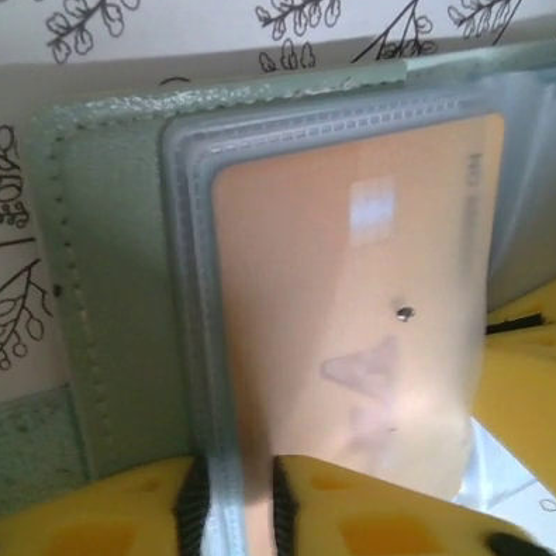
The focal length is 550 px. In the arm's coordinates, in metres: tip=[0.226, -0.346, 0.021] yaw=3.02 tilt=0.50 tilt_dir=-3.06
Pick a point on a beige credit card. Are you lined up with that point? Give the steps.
Beige credit card: at (352, 245)
Spot straight below the gripper: (237, 478)
Error right in the picture ~ 0.019 m
Error up in the picture ~ 0.040 m
Picture right, in the arm's axes = (cos(yaw), sin(yaw)) = (cos(3.02), sin(3.02)) = (-0.993, 0.121)
Picture up, in the arm's axes = (-sin(yaw), cos(yaw)) = (-0.121, -0.993)
Move = error right * picture right + error up * picture up = 0.019 * (-0.993, 0.121) + 0.040 * (-0.121, -0.993) = (-0.024, -0.037) m
Target = tip + move = (0.226, -0.346) + (-0.024, -0.037) = (0.202, -0.383) m
Length of the move = sqrt((-0.024)**2 + (-0.037)**2) = 0.044 m
Lined up (within 0.02 m)? 0.044 >= 0.02, so no
